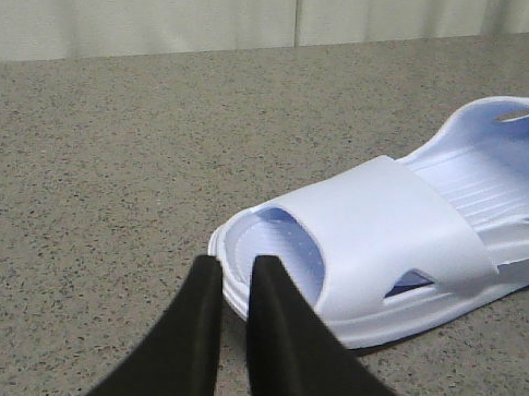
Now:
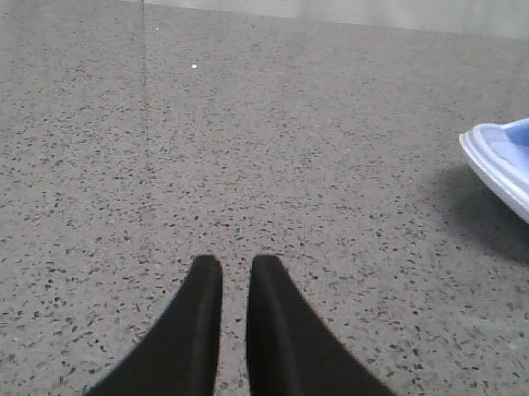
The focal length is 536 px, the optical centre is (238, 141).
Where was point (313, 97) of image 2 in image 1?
[80, 181]
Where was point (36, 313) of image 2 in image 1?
out of view
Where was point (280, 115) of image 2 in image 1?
[41, 219]
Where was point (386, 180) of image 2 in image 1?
[153, 289]
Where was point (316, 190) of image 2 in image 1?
[78, 330]
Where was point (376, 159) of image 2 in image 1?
[145, 260]
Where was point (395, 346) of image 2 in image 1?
out of view
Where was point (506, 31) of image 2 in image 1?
[273, 40]
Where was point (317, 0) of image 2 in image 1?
[84, 37]
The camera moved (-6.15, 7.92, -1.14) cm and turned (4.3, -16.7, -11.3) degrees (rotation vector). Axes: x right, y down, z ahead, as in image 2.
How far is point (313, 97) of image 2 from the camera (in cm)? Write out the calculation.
In image 1: (80, 181)
Lens distortion: small
Without the rotation = (80, 181) rotated by (-4.3, 16.7, 11.3) degrees = (231, 204)
Parallax in y = 204 - 97 = 107 px
Pixels from centre = 204 - 141 = 63 px
Depth = (focal length · move down - pixels from centre · move ahead) / parallax = (536 · 7.92 - 63 · (-1.14)) / 107 = (4245.12 - (-71.82)) / 107 = 4316.94 / 107 = 40.3 cm
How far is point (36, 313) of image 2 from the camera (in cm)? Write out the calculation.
In image 1: out of view, so can't triangulate
Estimated depth ≈ 19.8 cm
